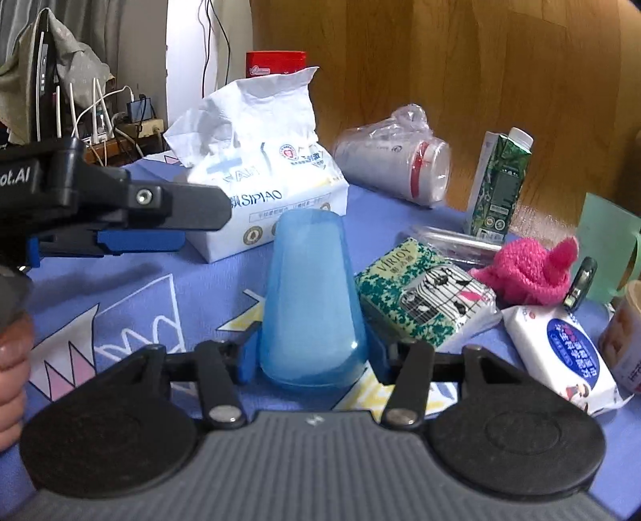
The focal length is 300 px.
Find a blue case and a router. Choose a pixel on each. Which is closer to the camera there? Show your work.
Blue case: pixel (308, 292), depth ≈ 13.5 cm
Router: pixel (95, 120), depth ≈ 50.1 cm
Comparison: 13.5 < 50.1
Answer: blue case
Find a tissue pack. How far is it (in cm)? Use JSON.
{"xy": [264, 188], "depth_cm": 21.8}
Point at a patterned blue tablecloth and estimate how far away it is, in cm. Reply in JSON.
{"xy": [132, 304], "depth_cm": 17.0}
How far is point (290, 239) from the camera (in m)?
0.170
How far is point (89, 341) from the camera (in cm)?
13.9
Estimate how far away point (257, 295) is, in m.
0.190
